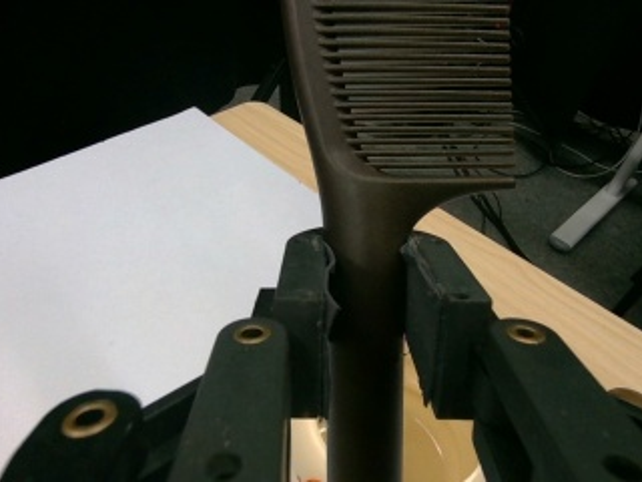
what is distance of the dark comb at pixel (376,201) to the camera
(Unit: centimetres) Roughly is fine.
8 cm
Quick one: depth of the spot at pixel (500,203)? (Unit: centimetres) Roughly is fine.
141 cm
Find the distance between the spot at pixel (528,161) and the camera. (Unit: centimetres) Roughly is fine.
158 cm
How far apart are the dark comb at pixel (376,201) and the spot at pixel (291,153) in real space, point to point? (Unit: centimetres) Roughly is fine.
45 cm
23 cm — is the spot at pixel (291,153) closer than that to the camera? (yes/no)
no
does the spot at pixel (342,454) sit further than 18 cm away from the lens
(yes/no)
no
